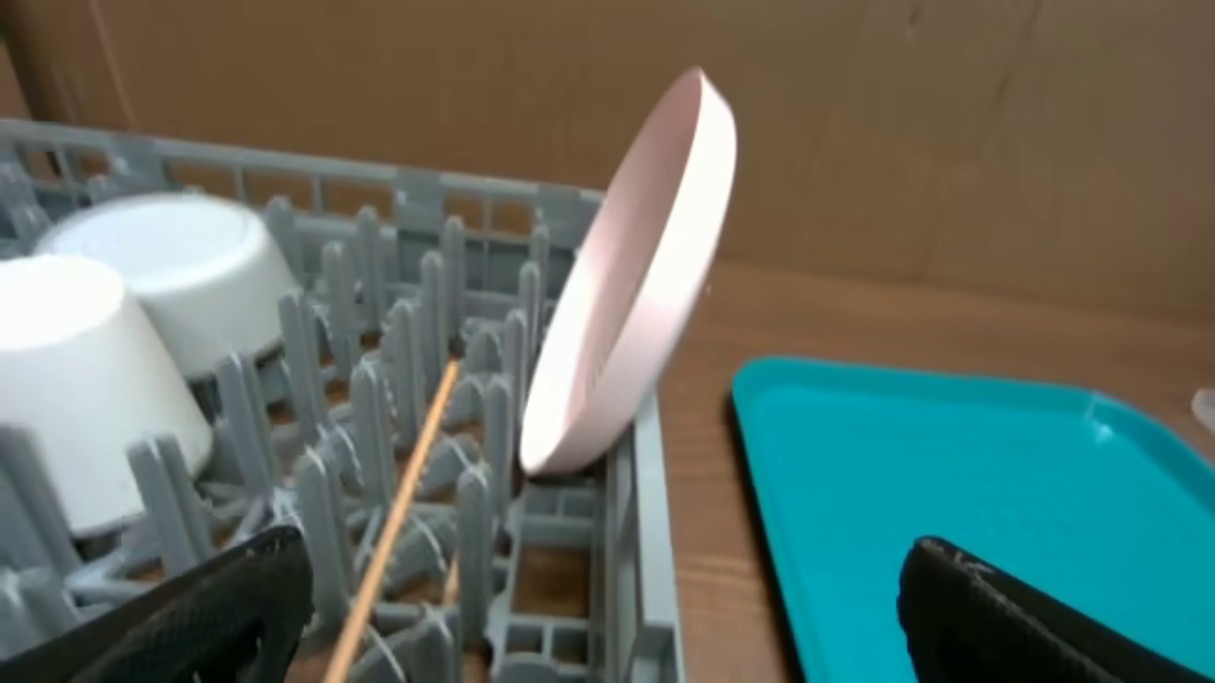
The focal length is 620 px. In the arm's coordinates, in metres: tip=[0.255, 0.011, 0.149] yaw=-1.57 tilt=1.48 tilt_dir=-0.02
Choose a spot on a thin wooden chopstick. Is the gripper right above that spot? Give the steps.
Thin wooden chopstick: pixel (361, 613)
Where the gripper would land: below the image
Error right in the image ≈ -0.071 m
Error up in the image ≈ 0.074 m
Image right, in the arm's axes = (cos(yaw), sin(yaw)) = (cos(-1.57), sin(-1.57)) = (0.001, -1.000)
Image up, in the arm's axes = (-sin(yaw), cos(yaw)) = (1.000, 0.001)
Move = error right × image right + error up × image up = -0.071 × (0.001, -1.000) + 0.074 × (1.000, 0.001) = (0.074, 0.071) m
Target = tip + move = (0.255, 0.011) + (0.074, 0.071) = (0.329, 0.082) m
Length of the move = √(0.074² + 0.071²) = 0.103 m
Lined up (within 0.02 m)? 0.103 ≥ 0.02, so no
